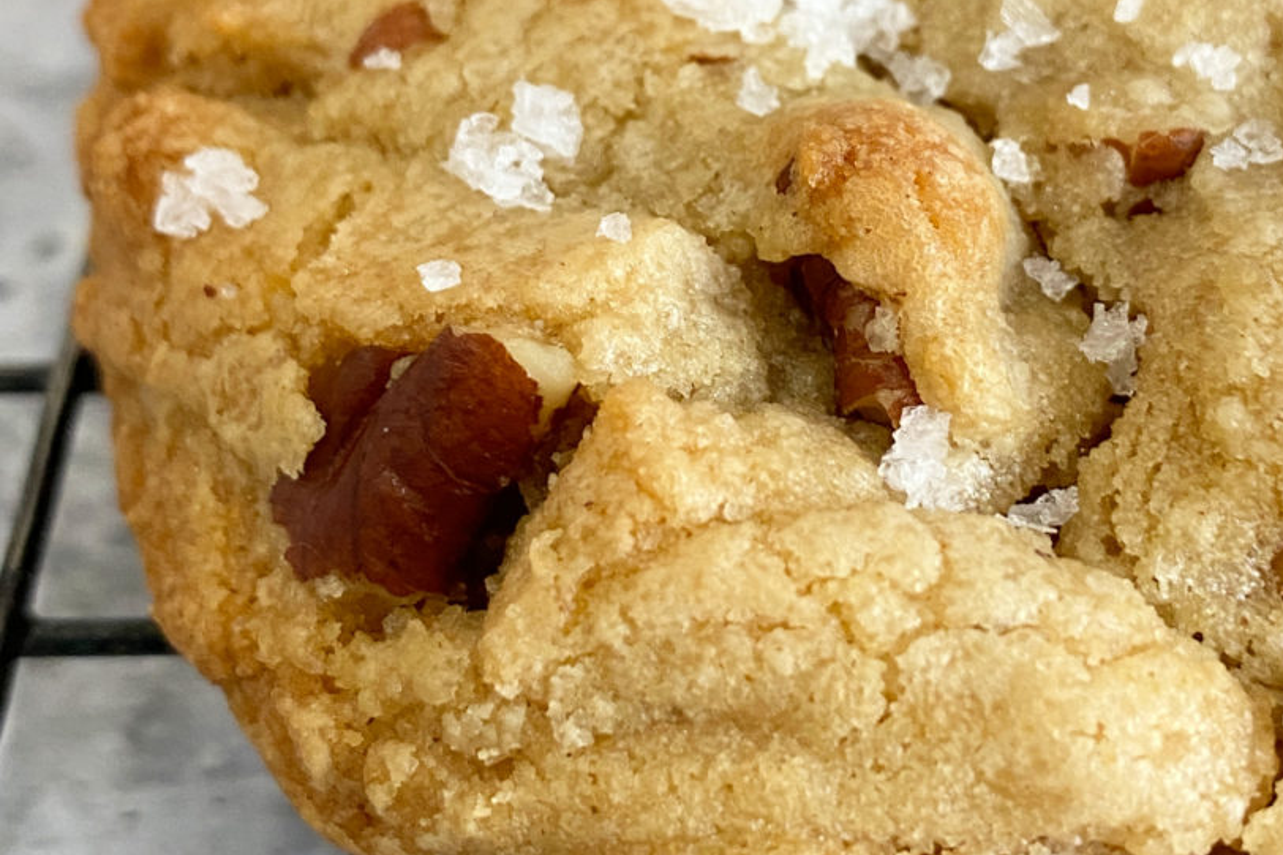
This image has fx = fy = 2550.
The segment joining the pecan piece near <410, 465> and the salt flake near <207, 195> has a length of 0.020m.
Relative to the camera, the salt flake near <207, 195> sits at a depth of 0.115m.
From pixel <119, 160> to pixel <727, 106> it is 0.029m.
